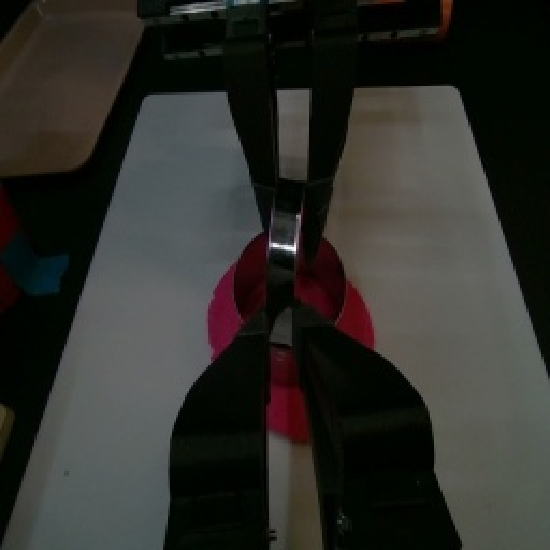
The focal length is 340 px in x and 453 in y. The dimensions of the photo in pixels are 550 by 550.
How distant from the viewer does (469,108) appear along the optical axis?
25.5cm

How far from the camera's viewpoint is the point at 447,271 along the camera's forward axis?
0.640 feet

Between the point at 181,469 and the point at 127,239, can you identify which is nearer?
the point at 181,469

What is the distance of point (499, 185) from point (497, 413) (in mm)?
119

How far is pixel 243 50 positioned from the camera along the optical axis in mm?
154

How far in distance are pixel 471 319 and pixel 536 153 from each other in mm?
122

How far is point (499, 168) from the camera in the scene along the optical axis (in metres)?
0.230

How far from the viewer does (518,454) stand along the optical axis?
16.0 centimetres

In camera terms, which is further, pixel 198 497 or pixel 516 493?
pixel 516 493

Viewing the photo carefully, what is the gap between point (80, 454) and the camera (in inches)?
6.64

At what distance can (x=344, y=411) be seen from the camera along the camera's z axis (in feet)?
0.250

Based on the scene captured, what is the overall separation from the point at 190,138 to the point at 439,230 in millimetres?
181

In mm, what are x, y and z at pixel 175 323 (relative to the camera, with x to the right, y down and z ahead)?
(-57, 20, 193)

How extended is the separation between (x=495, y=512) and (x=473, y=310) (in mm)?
76

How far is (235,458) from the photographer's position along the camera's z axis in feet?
0.230

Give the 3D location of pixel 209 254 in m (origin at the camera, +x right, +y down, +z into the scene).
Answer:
(-0.041, -0.010, 0.211)

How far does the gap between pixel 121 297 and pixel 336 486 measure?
0.503 feet

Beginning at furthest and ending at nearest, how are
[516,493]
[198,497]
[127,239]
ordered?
[127,239]
[516,493]
[198,497]

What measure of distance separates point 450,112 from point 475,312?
0.129 m

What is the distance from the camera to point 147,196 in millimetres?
231

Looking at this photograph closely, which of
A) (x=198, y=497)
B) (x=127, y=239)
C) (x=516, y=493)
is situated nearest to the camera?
(x=198, y=497)

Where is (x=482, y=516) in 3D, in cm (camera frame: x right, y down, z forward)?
(9.3, 8.1, 14.9)

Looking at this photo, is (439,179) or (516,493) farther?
(439,179)
